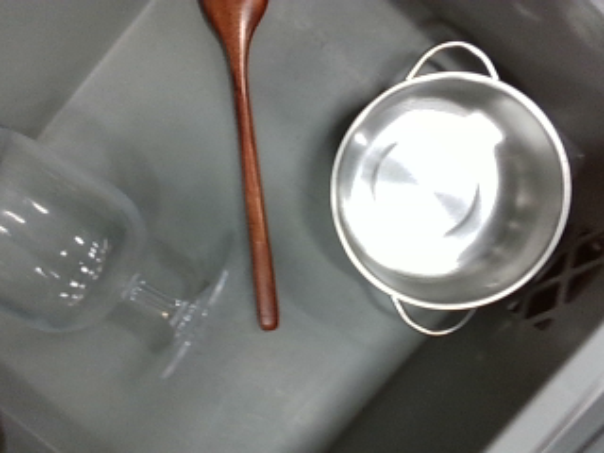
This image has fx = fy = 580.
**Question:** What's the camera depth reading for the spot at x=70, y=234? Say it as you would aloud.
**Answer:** Eleven inches.

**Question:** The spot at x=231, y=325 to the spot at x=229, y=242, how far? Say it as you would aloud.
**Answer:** Two inches.

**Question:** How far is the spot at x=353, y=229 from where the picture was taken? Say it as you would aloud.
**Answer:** Thirteen inches.

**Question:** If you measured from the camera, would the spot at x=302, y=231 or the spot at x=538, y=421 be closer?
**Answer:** The spot at x=538, y=421.

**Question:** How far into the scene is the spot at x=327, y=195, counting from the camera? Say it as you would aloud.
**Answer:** Fourteen inches.

